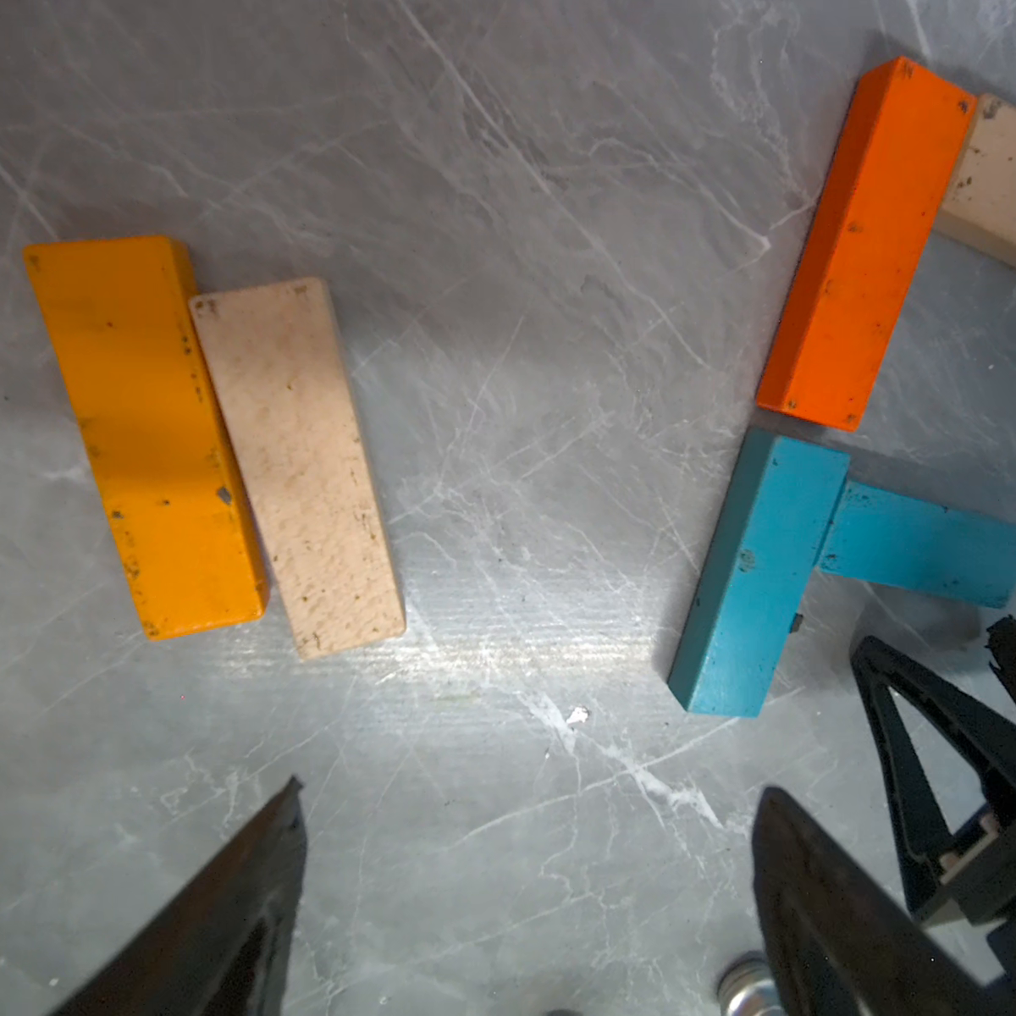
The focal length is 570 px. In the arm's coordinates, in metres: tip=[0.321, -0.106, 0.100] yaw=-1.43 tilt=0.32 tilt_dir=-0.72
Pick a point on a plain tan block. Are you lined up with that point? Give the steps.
Plain tan block: pixel (267, 329)
Going straight down, the gripper lands at: (467, 599)
Offset right in the picture ≈ -0.046 m
Offset up in the picture ≈ 0.075 m
Picture right, in the arm's axes = (cos(yaw), sin(yaw)) = (cos(-1.43), sin(-1.43)) = (0.140, -0.990)
Picture up, in the arm's axes = (-sin(yaw), cos(yaw)) = (0.990, 0.140)
Move = offset right × picture right + offset up × picture up = -0.046 × (0.140, -0.990) + 0.075 × (0.990, 0.140) = (0.068, 0.056) m
New position = tip + move = (0.321, -0.106) + (0.068, 0.056) = (0.389, -0.050) m
Length of the move = √(0.068² + 0.056²) = 0.088 m
Lined up (within 0.02 m)? 0.088 ≥ 0.02, so no
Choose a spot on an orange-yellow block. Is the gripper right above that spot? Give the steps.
Orange-yellow block: pixel (114, 290)
Going straight down, the gripper lands at: (467, 599)
Offset right in the picture ≈ -0.075 m
Offset up in the picture ≈ 0.082 m
Picture right, in the arm's axes = (cos(yaw), sin(yaw)) = (cos(-1.43), sin(-1.43)) = (0.140, -0.990)
Picture up, in the arm's axes = (-sin(yaw), cos(yaw)) = (0.990, 0.140)
Move = offset right × picture right + offset up × picture up = -0.075 × (0.140, -0.990) + 0.082 × (0.990, 0.140) = (0.071, 0.086) m
New position = tip + move = (0.321, -0.106) + (0.071, 0.086) = (0.392, -0.020) m
Length of the move = √(0.071² + 0.086²) = 0.112 m
Lined up (within 0.02 m)? 0.112 ≥ 0.02, so no
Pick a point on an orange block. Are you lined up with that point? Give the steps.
Orange block: pixel (910, 114)
Going straight down, the gripper lands at: (467, 599)
Offset right in the picture ≈ 0.120 m
Offset up in the picture ≈ 0.127 m
Picture right, in the arm's axes = (cos(yaw), sin(yaw)) = (cos(-1.43), sin(-1.43)) = (0.140, -0.990)
Picture up, in the arm's axes = (-sin(yaw), cos(yaw)) = (0.990, 0.140)
Move = offset right × picture right + offset up × picture up = 0.120 × (0.140, -0.990) + 0.127 × (0.990, 0.140) = (0.143, -0.101) m
New position = tip + move = (0.321, -0.106) + (0.143, -0.101) = (0.464, -0.207) m
Length of the move = √(0.143² + (-0.101)²) = 0.175 m
Lined up (within 0.02 m)? 0.175 ≥ 0.02, so no
